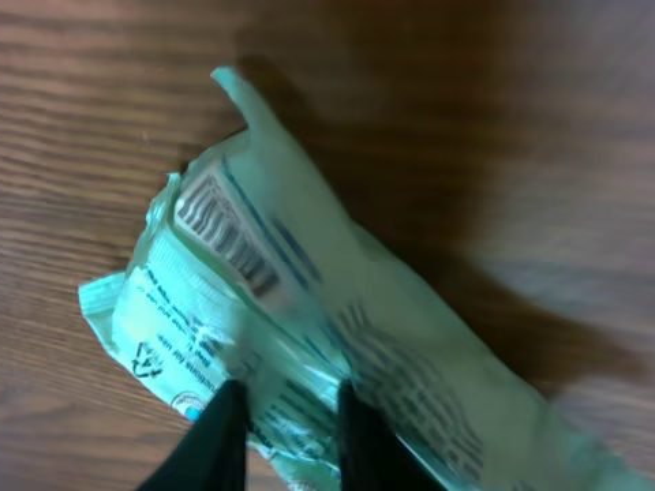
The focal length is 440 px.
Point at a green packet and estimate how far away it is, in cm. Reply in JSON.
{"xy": [261, 298], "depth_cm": 8.4}
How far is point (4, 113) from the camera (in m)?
0.113
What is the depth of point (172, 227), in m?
0.086
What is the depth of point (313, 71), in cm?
8.6
